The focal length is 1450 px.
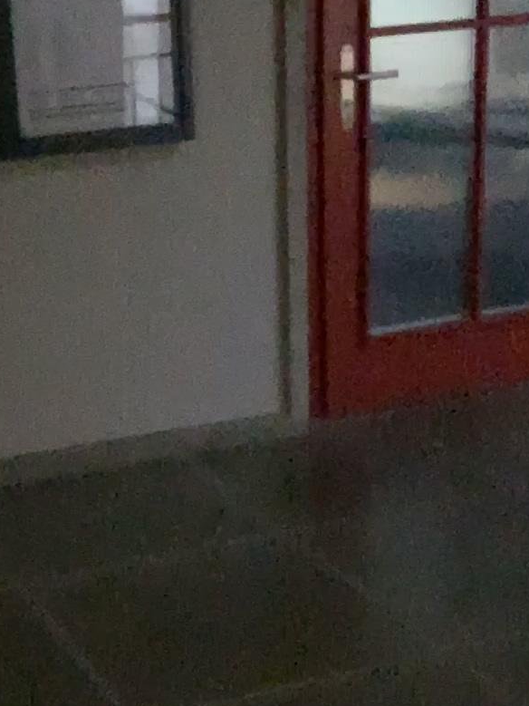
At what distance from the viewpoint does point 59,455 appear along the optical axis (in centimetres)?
398

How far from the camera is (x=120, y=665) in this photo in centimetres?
290

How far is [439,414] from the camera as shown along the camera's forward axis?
439 cm

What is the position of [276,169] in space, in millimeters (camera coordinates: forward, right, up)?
(4069, 33, 505)

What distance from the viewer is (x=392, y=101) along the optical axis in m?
4.31

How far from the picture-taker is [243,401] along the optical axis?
165 inches

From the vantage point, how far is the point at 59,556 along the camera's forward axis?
3.42m

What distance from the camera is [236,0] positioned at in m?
3.92

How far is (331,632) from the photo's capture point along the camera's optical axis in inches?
119

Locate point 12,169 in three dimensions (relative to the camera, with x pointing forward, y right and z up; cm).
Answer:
(375, -65, 48)

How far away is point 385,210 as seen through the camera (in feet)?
14.4
